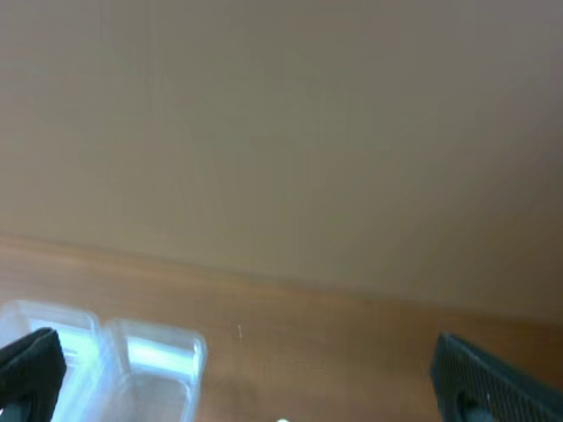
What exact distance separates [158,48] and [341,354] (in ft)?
1.56

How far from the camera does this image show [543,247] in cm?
56.2

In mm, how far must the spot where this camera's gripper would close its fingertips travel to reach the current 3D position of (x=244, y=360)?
473

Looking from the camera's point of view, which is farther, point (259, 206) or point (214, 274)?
point (214, 274)

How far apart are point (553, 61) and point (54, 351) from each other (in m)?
0.49

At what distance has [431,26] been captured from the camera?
0.39m

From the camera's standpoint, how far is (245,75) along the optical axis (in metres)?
0.44

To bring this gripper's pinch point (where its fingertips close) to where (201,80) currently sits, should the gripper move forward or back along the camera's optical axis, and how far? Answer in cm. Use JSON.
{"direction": "forward", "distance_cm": 35.3}

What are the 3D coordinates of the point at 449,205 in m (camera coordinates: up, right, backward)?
(0.007, 0.224, -0.532)

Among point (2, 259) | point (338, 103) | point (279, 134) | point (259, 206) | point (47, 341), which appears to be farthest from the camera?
point (2, 259)

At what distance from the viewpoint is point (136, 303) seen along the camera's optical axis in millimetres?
581

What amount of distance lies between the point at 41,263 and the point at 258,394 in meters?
0.43

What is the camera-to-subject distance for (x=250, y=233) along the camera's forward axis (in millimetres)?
603

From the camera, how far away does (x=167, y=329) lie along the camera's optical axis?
1.809 ft

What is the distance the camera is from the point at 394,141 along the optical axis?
47.7 centimetres

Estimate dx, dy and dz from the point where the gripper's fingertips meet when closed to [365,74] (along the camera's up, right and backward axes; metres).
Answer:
(0.185, 0.100, -0.334)

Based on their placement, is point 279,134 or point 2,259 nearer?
point 279,134

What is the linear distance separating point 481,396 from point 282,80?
407mm

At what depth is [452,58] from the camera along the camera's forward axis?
1.348 feet

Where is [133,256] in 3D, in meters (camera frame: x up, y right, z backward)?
(-0.080, -0.263, -0.652)

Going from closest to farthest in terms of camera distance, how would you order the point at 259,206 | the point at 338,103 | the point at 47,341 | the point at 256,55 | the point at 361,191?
the point at 47,341, the point at 256,55, the point at 338,103, the point at 361,191, the point at 259,206

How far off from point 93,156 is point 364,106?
38.4 cm

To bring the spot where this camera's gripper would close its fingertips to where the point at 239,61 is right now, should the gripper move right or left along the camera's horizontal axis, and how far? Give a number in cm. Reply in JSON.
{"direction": "left", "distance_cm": 3.9}

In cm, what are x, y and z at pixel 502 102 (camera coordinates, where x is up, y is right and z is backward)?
(11.9, 24.0, -43.6)

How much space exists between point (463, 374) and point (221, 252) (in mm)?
571

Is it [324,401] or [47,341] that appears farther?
[324,401]

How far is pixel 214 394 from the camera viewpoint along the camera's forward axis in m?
0.49
